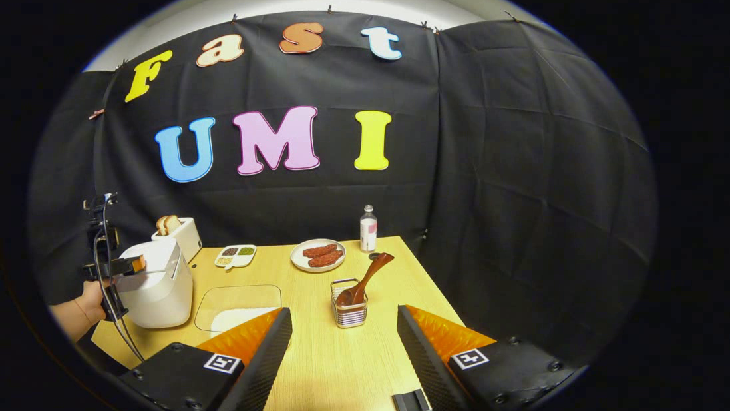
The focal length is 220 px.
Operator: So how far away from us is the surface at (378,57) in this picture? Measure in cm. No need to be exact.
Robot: 81 centimetres
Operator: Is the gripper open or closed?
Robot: The gripper is open, with a wide gap between its fingers.
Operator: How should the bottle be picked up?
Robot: Grip its sides, keeping it upright.
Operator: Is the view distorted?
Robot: Yes, by a strong fisheye effect.
